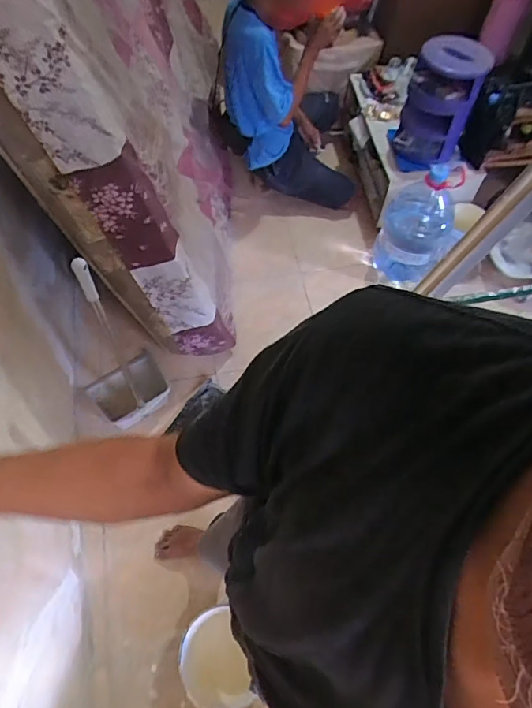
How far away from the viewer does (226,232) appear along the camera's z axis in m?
1.694

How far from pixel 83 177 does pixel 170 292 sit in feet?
1.296

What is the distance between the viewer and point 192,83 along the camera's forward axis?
5.702 ft

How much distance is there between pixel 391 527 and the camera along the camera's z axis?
22.6cm

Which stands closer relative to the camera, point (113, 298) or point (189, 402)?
point (113, 298)

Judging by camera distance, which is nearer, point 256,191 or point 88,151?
point 88,151

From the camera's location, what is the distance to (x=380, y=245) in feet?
5.611

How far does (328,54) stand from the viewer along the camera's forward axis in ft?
5.393

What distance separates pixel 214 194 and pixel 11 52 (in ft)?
3.080

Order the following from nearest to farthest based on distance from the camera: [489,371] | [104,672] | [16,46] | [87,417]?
1. [489,371]
2. [16,46]
3. [104,672]
4. [87,417]

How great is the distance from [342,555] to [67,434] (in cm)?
131.8

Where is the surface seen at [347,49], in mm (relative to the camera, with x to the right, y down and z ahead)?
(291, -1087, 1689)

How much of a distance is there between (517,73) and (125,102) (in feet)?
3.882

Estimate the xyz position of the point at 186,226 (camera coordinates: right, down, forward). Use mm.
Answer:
(-237, -381, 1417)

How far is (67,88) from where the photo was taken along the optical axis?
2.691ft

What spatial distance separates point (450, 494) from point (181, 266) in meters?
1.098

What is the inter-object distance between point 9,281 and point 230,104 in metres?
0.899

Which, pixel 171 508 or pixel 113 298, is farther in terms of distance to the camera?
pixel 113 298

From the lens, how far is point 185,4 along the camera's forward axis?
6.039ft

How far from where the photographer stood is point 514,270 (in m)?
1.617

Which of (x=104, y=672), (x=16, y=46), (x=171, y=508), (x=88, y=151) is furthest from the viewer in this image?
(x=104, y=672)

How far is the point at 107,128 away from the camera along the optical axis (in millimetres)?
901

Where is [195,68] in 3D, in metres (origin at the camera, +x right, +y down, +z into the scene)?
(-0.264, -1.064, 1.769)
